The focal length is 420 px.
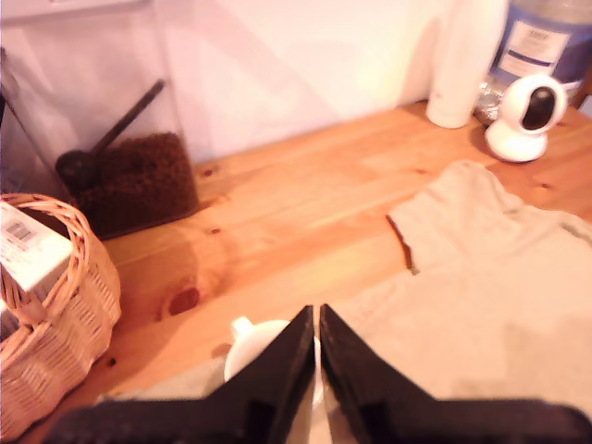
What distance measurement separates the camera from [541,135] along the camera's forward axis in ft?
1.970

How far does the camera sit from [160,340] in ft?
1.412

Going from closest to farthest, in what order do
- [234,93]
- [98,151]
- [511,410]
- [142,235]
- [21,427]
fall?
[511,410] < [21,427] < [98,151] < [142,235] < [234,93]

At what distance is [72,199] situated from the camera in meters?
0.462

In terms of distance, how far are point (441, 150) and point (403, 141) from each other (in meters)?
0.058

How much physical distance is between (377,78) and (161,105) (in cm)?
33.4

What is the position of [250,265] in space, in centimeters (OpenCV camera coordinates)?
(-5.8, 4.7, 49.4)

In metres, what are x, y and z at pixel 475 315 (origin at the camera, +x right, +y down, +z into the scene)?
(0.189, 0.097, 0.450)

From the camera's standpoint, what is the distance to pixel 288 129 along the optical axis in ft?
2.109

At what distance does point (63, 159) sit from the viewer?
0.445 meters

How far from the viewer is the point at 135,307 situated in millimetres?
455

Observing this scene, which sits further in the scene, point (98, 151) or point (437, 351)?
point (98, 151)

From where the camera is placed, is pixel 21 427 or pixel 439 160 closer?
pixel 21 427

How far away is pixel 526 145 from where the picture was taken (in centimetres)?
59.9

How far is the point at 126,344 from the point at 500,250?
1.429 ft

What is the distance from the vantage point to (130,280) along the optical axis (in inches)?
18.76

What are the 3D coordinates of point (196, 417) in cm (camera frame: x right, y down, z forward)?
(-1.3, 2.5, 5.5)

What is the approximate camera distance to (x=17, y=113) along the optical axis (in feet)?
1.383

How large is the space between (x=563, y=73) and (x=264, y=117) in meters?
0.425

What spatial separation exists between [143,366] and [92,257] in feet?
0.400

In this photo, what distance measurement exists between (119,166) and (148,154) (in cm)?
3.5

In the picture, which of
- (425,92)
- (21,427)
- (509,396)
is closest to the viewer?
(21,427)
